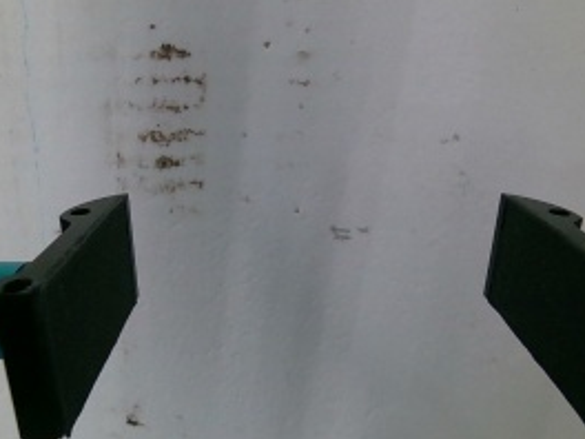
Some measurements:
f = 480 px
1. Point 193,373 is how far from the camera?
about 233 mm
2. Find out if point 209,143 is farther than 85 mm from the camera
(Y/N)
Y
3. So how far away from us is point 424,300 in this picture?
about 217 mm
